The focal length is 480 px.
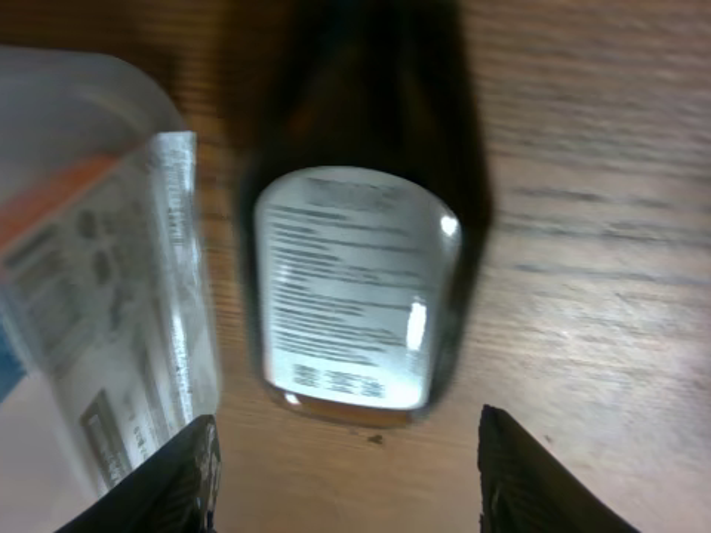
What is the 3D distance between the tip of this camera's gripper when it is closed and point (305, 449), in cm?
8.9

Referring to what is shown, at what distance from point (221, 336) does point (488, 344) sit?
0.081 metres

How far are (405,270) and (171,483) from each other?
51mm

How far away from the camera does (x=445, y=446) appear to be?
6.45 inches

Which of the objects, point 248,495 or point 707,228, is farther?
point 248,495

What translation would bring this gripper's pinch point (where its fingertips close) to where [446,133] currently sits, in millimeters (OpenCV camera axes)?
(25, -64, 13)

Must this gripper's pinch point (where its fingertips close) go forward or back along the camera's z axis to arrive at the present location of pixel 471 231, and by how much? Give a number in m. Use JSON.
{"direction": "forward", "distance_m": 0.025}

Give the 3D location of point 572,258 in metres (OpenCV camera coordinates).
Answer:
(0.053, -0.002, 0.120)

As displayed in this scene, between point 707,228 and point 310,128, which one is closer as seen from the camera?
point 310,128

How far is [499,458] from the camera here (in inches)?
3.25

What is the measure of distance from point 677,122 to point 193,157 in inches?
4.23

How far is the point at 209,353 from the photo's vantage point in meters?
0.151

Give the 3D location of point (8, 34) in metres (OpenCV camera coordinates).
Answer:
(-0.082, -0.055, 0.108)

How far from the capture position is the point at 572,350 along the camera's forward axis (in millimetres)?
134

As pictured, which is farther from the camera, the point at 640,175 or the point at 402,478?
the point at 402,478

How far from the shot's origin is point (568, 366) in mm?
138

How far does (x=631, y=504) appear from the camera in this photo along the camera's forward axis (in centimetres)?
16.6

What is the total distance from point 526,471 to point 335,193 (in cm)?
5.2

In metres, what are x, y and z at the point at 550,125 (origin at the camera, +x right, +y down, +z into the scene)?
(0.041, -0.030, 0.104)

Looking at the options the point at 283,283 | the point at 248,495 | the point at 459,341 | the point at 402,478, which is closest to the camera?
the point at 283,283

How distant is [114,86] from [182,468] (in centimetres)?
8.3

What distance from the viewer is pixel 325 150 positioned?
0.261 feet

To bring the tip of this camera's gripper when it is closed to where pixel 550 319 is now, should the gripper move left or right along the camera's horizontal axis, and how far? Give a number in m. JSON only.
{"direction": "right", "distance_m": 0.057}

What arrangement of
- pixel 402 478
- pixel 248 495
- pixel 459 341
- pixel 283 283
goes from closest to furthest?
pixel 283 283, pixel 459 341, pixel 402 478, pixel 248 495

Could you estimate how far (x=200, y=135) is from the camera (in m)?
0.116

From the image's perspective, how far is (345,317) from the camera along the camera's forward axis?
95 millimetres
